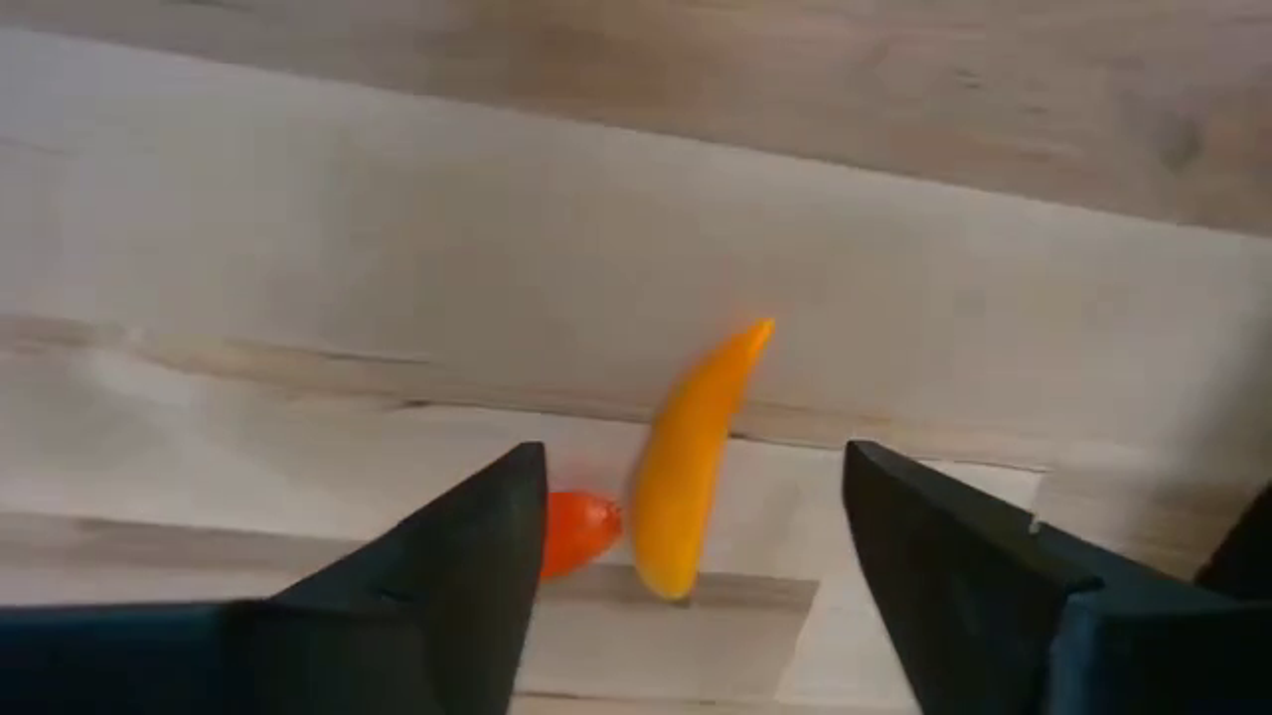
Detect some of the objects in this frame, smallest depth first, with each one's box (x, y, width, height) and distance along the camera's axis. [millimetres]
orange chili pepper: [630, 320, 145, 280], 118 mm
orange chili pepper: [541, 491, 81, 89], 124 mm

